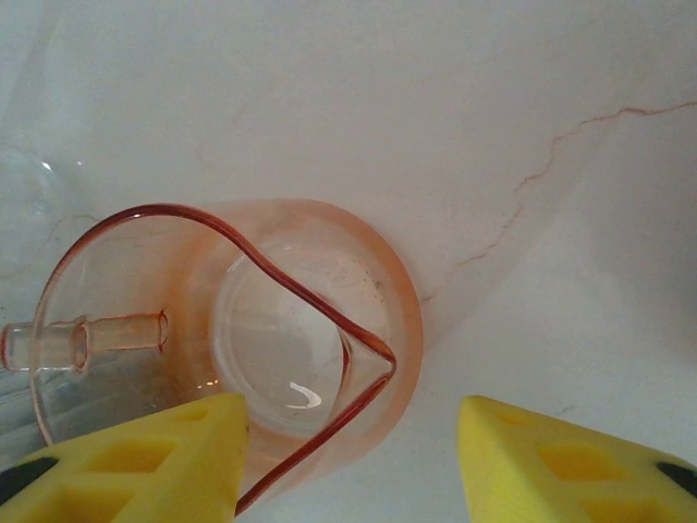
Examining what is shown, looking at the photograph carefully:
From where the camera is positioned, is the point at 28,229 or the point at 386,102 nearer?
the point at 386,102

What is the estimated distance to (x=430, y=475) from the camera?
16.1 centimetres

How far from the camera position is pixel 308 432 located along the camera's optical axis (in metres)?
0.17

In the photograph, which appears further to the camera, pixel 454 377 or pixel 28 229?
pixel 28 229

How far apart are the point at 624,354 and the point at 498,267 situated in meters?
0.05

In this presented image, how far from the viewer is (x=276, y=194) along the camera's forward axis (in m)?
0.19

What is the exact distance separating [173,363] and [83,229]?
0.09 m

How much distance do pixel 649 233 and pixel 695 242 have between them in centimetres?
1.3

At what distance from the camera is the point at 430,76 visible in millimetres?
170

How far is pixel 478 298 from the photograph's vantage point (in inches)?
6.28

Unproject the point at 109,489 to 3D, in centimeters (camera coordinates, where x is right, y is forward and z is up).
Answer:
(-3.2, 5.8, -3.1)

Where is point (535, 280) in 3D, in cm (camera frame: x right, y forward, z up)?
(6.8, 15.4, -0.7)

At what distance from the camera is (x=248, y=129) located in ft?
0.63

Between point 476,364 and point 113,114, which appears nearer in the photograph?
point 476,364

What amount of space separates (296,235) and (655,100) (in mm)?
139

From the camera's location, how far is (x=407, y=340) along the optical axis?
166 mm

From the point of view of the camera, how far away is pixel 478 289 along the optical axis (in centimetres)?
16.0

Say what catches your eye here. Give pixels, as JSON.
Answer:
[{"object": "pink transparent dripper", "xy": [294, 339]}]
